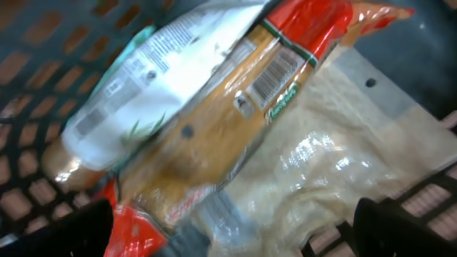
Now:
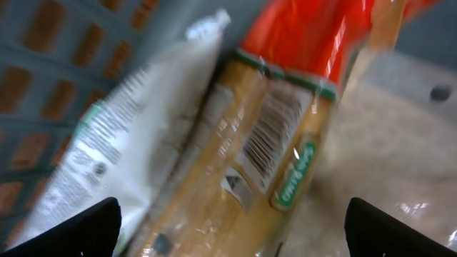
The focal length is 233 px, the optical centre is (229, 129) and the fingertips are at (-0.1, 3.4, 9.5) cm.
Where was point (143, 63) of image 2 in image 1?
[194, 9]
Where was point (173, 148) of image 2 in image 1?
[210, 72]
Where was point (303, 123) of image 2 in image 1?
[295, 75]
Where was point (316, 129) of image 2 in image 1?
[300, 81]
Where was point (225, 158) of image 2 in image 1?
[239, 87]
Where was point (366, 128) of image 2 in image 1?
[326, 93]
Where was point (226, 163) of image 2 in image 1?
[239, 91]
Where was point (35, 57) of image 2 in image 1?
out of view
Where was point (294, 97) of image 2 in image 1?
[295, 59]
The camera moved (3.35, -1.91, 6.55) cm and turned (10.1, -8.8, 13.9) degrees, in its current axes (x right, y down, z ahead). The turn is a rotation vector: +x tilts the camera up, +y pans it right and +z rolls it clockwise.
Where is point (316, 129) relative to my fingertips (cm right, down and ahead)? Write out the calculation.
Same point in image 1: (300, 81)
Lens distortion: small
Corrected for the turn = (300, 81) rotated by (-10.1, 8.8, -13.9) degrees = (329, 101)
Disparity in y = 101 - 129 = -28 px
Pixels from centre = 101 - 129 = -28 px
Depth = (focal length × move down - pixels from centre × move ahead) / disparity = (233 × (-1.91) - (-28) × 6.55) / (-28) = (-445.03 - (-183.4)) / (-28) = -261.63 / (-28) = 9.3 cm
Right of the camera = (x - centre x) × depth / focal length = (316 - 229) × 9.3 / 233 = 3.5 cm
Down from the camera = (y - centre y) × depth / focal length = (129 - 129) × 9.3 / 233 = 0.0 cm
Offset = (right, down, depth) - fingertips = (3.5, 0.0, 9.3) - (-0.1, 3.4, 9.5) = (3.6, -3.4, -0.2) cm
If I closed now, would that point be between the fingertips? no
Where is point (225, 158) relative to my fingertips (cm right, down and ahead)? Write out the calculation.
Same point in image 1: (239, 87)
Lens distortion: small
Corrected for the turn = (239, 87) rotated by (-10.1, 8.8, -13.9) degrees = (269, 122)
Disparity in x = 269 - 225 = 44 px
Pixels from centre = 269 - 229 = 40 px
Depth = (focal length × move right - pixels from centre × move ahead) / disparity = (233 × 3.35 - 40 × 6.55) / 44 = (780.55 - 262) / 44 = 518.55 / 44 = 11.8 cm
Right of the camera = (x - centre x) × depth / focal length = (225 - 229) × 11.8 / 233 = -0.2 cm
Down from the camera = (y - centre y) × depth / focal length = (158 - 129) × 11.8 / 233 = 1.5 cm
Offset = (right, down, depth) - fingertips = (-0.2, 1.5, 11.8) - (-0.1, 3.4, 9.5) = (-0.1, -1.9, 2.3) cm
If I closed now, would that point be between the fingertips? no
